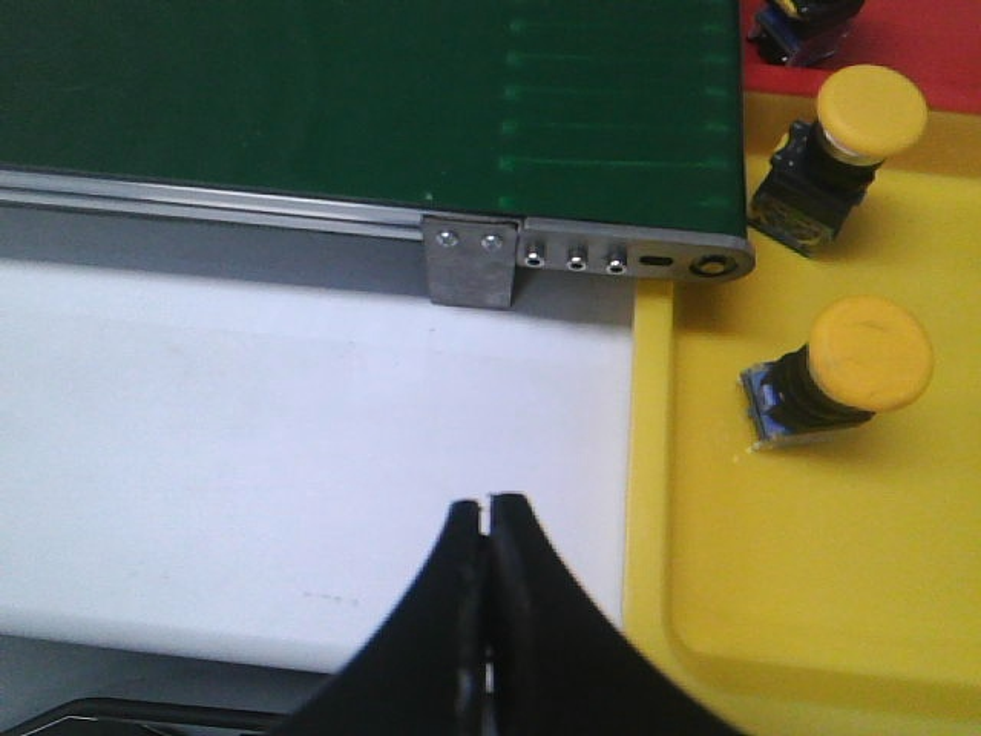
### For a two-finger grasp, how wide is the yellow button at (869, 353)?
It measures about 3.7 cm.

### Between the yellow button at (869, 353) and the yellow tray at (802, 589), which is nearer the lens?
The yellow button is nearer the lens.

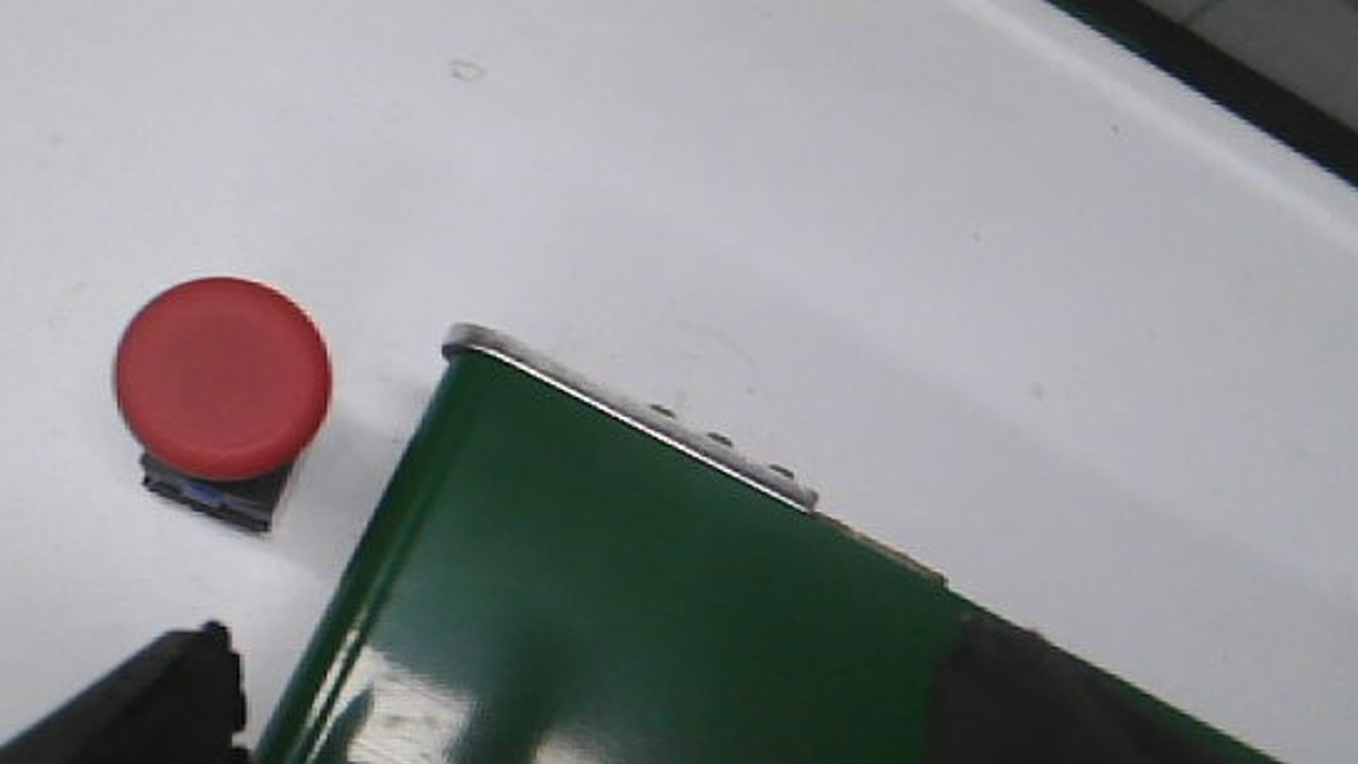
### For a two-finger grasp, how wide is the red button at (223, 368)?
It measures about 3.8 cm.

